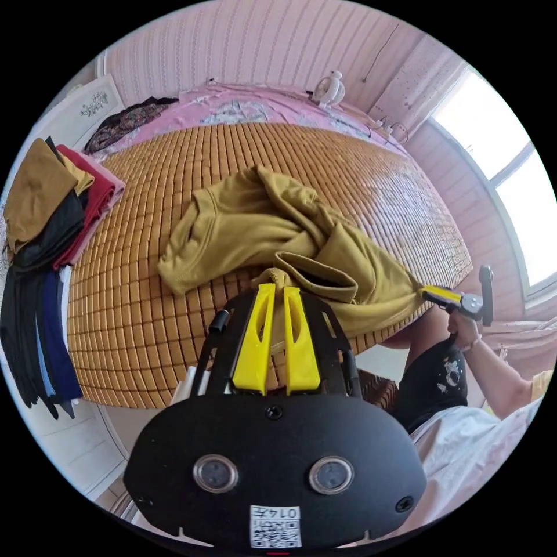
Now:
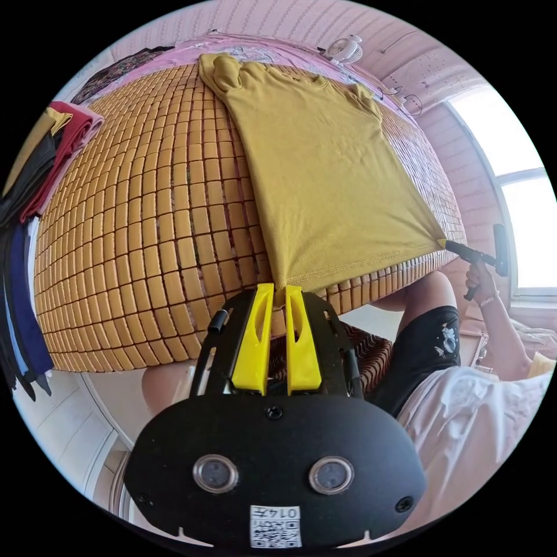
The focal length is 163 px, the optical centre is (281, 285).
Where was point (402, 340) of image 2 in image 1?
[407, 379]
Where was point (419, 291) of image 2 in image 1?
[422, 327]
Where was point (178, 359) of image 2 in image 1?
hidden
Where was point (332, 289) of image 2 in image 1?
hidden
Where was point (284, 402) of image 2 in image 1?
on the gripper
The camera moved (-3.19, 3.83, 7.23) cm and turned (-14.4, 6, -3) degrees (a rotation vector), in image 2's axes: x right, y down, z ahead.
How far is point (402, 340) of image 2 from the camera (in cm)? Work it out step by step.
In image 1: (407, 379)
Lens distortion: too large to triangulate
Depth ≈ 40.1 cm
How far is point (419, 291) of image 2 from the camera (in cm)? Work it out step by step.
In image 1: (422, 327)
Lens distortion: too large to triangulate
Depth ≈ 45.4 cm
